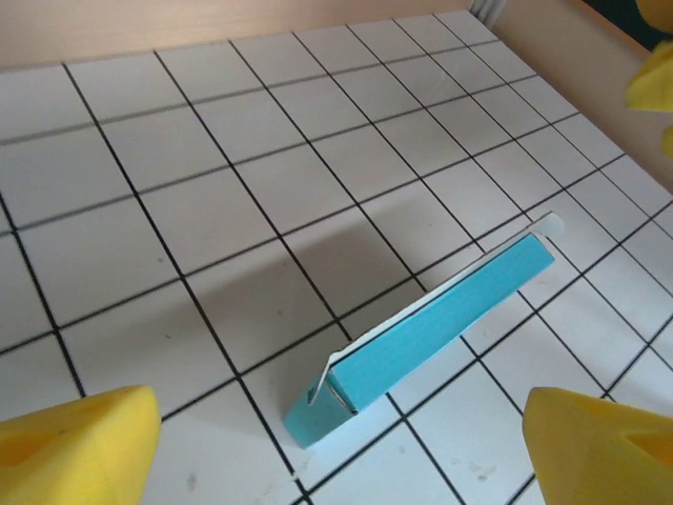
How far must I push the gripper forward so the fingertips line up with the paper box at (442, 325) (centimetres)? 13.6 cm.
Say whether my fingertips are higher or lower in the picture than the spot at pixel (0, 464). Higher.
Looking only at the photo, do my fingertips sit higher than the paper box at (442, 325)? No.
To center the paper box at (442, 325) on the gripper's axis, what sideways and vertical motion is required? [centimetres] Right 6.2 cm, down 7.7 cm.
